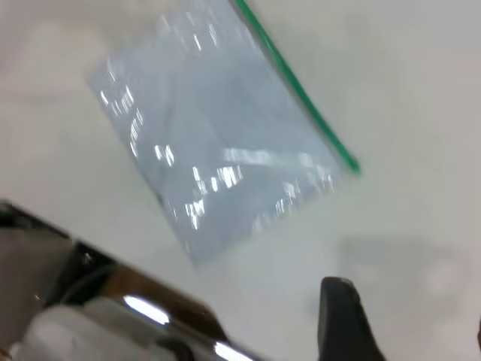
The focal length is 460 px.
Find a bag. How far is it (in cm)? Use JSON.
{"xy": [219, 128], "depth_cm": 58.9}
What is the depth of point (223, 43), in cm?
60.2
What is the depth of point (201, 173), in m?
0.585
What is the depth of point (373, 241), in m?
0.540
